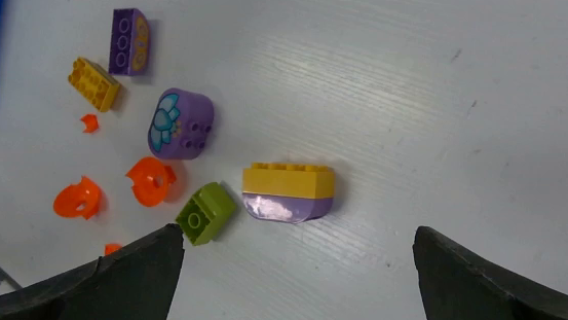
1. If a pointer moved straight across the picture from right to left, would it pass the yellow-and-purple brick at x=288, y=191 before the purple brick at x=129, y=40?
yes
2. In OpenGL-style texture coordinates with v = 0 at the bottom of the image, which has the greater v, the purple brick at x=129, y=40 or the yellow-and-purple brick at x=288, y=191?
the purple brick
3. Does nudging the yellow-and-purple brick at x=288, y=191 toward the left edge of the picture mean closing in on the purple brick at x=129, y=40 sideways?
yes
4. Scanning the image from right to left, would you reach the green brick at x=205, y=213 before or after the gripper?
after
